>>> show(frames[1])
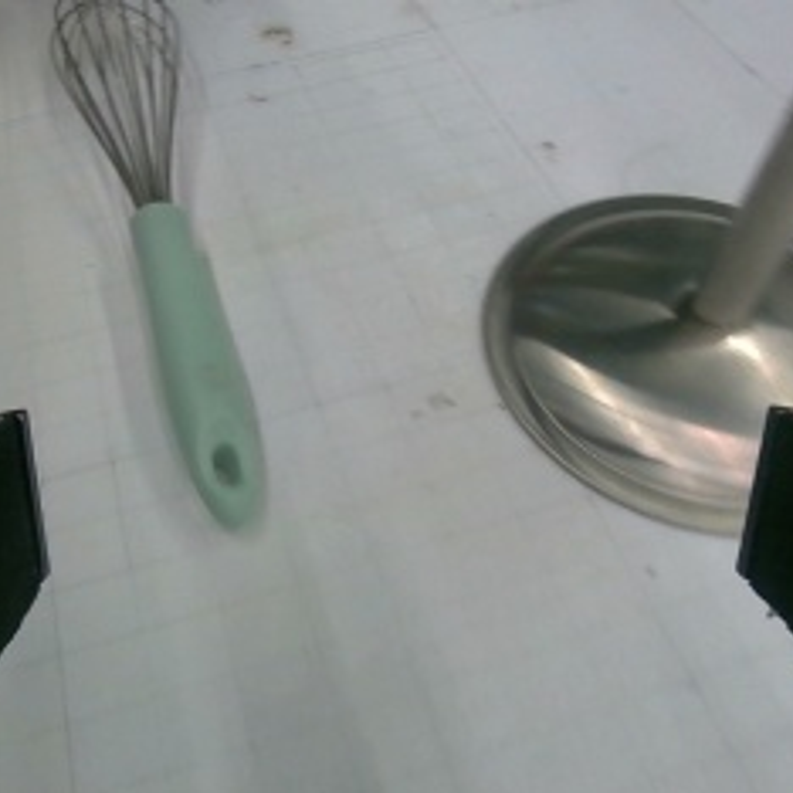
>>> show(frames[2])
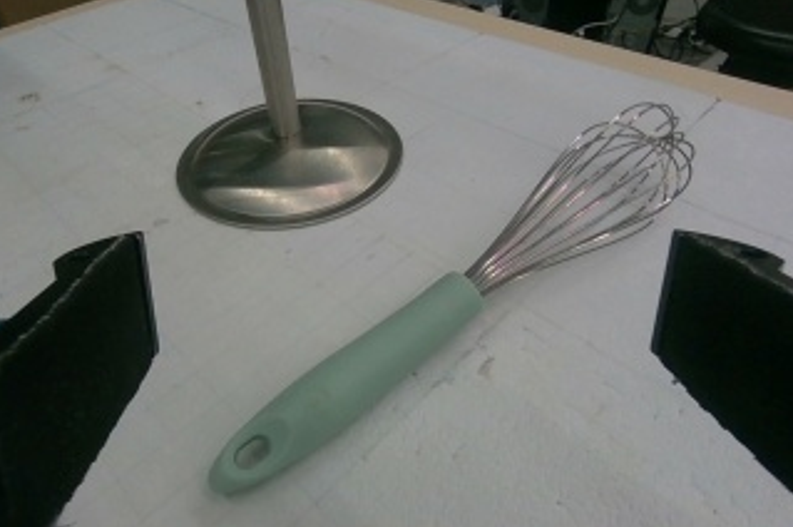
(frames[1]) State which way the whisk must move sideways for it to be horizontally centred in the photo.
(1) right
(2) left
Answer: 1
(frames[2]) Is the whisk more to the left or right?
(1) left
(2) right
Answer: 2
